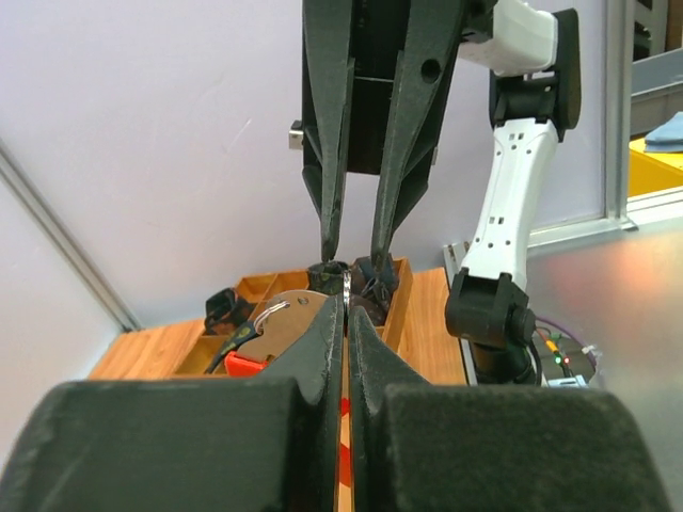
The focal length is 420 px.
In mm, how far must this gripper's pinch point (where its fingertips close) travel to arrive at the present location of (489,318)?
316

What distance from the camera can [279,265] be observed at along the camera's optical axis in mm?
844

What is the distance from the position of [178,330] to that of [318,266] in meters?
0.339

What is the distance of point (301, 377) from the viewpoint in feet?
0.265

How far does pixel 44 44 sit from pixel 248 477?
85.2cm

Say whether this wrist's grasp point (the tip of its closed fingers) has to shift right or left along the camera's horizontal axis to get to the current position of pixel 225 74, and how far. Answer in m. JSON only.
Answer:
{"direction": "left", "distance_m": 0.192}

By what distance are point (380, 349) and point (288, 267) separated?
75.7cm

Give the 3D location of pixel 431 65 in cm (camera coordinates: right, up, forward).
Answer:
(3.4, 7.8, 16.7)

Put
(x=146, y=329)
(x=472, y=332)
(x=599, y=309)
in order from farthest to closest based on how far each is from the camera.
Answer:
1. (x=146, y=329)
2. (x=599, y=309)
3. (x=472, y=332)

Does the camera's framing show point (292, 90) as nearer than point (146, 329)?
Yes

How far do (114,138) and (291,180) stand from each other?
31.8 cm

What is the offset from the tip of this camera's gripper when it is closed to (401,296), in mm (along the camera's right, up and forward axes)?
(86, -39, 517)

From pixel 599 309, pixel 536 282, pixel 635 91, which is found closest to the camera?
pixel 599 309

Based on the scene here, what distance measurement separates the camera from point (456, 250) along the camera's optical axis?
2.566ft

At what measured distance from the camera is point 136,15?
24.22 inches

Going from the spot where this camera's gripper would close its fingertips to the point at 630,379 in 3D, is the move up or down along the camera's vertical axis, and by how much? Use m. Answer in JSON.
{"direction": "down", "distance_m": 0.116}

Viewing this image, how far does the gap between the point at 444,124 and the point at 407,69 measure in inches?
21.47

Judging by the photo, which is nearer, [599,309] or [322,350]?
[322,350]

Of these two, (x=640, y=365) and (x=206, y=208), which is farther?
(x=206, y=208)

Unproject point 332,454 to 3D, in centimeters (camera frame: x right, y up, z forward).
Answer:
(-0.2, -3.0, 6.3)

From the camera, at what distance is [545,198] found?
72.4cm

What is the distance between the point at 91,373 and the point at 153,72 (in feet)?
1.915

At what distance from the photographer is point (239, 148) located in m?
0.718

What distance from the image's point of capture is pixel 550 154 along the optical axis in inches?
18.44

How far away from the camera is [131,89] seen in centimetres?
67.5

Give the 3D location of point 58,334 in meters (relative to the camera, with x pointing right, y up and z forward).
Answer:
(-0.561, -0.144, 0.796)

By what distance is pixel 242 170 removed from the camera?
2.425ft
